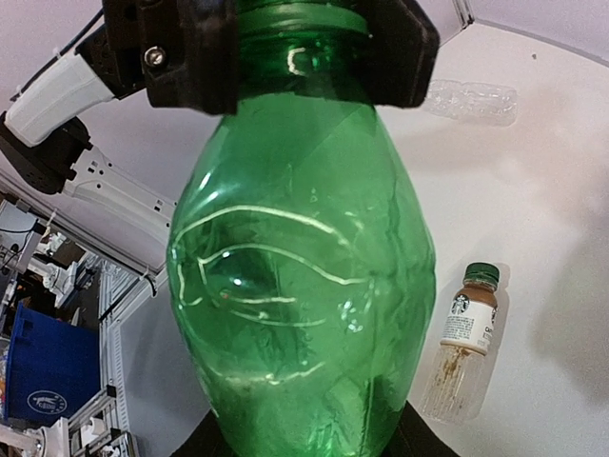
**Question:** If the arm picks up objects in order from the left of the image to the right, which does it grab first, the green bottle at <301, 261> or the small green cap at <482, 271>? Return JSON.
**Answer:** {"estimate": "the green bottle"}

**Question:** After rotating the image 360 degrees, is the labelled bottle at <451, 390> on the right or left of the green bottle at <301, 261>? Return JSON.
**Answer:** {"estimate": "right"}

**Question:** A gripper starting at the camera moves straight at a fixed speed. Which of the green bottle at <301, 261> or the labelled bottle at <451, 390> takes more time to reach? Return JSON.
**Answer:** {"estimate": "the labelled bottle"}

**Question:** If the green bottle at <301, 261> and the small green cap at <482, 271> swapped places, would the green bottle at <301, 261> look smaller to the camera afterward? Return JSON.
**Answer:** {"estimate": "yes"}

